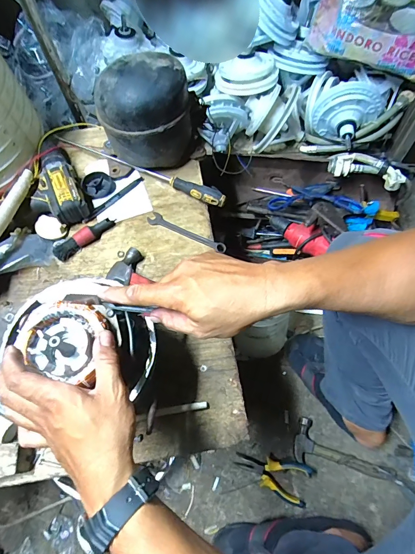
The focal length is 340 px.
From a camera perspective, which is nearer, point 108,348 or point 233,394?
point 108,348

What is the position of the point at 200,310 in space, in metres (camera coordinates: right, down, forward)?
(-0.006, 0.031, 0.308)

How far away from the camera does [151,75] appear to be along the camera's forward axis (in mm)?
528

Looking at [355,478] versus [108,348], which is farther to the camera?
[355,478]

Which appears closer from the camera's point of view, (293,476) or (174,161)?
(174,161)

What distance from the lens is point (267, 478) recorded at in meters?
0.702

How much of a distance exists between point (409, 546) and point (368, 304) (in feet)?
1.020

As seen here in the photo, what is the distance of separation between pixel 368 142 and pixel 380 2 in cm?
25.3

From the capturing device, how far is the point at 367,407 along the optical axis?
62.4 cm

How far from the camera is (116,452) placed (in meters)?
0.292

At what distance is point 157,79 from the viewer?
1.722ft

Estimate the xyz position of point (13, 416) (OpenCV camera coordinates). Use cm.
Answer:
(-18.8, 13.6, 33.1)

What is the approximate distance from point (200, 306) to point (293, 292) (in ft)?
0.280

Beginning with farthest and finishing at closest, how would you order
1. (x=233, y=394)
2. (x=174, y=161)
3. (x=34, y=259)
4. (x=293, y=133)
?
(x=293, y=133)
(x=174, y=161)
(x=34, y=259)
(x=233, y=394)

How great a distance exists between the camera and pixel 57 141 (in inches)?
27.06

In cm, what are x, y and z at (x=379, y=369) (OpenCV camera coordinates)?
(24.0, 12.9, 47.5)

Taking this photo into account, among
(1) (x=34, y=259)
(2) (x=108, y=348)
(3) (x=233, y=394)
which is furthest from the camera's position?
(1) (x=34, y=259)

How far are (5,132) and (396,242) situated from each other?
63.2 centimetres

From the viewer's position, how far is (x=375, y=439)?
26.63 inches

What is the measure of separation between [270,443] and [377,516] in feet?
0.802

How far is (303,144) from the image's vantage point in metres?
0.842

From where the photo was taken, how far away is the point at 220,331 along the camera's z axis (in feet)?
1.049

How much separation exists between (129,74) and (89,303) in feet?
1.248
